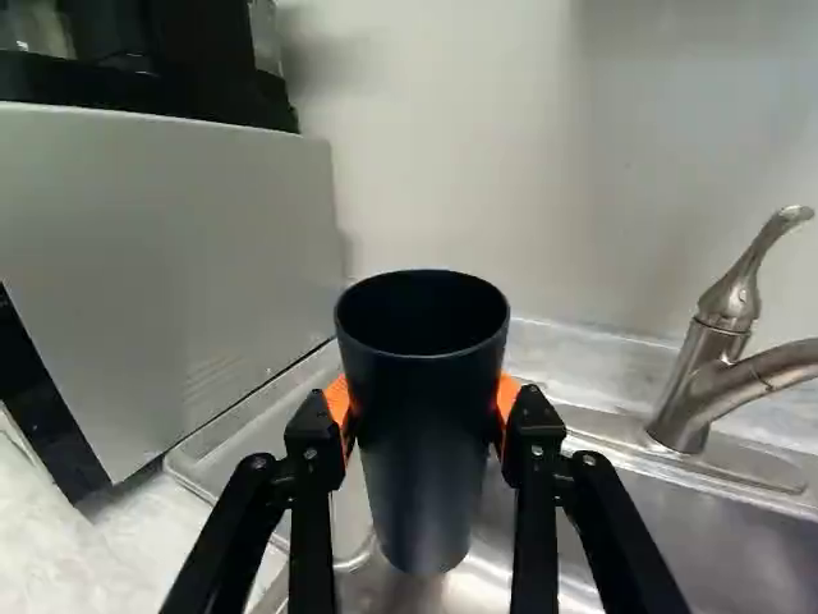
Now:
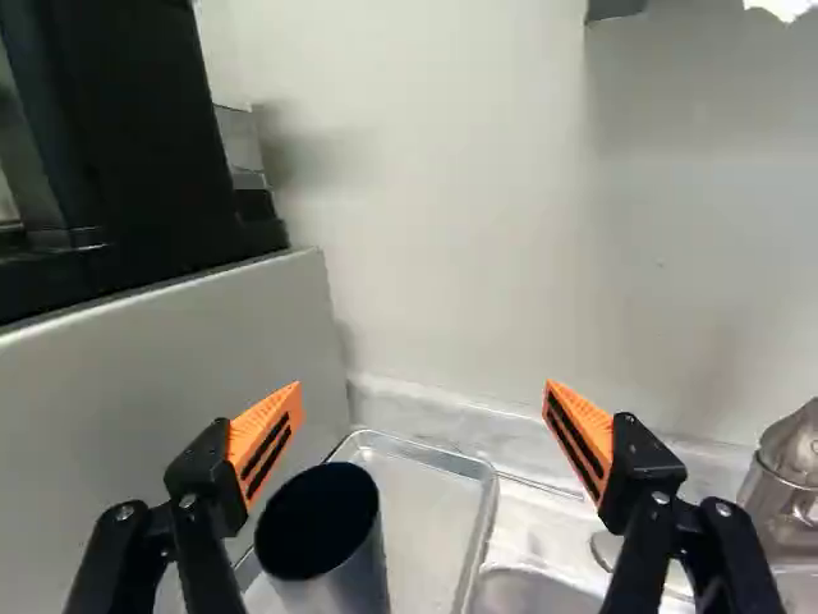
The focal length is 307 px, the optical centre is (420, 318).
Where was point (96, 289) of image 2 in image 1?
[140, 109]
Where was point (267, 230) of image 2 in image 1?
[281, 113]
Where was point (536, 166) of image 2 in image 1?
[528, 68]
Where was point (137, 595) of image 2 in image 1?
on the gripper
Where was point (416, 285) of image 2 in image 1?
[413, 191]
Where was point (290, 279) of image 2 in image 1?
[300, 157]
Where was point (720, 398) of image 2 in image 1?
[674, 295]
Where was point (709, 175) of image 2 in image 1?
[676, 77]
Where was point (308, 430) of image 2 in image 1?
[307, 308]
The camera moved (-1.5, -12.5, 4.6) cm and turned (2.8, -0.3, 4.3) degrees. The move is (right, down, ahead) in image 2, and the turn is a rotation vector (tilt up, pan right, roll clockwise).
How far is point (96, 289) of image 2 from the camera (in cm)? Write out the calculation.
Match in image 1: (140, 109)
Lens distortion: too large to triangulate
Depth ~ 21.4 cm
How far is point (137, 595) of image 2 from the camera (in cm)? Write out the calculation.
Match in image 1: it moves with the camera, so can't triangulate
Depth ~ 8.9 cm
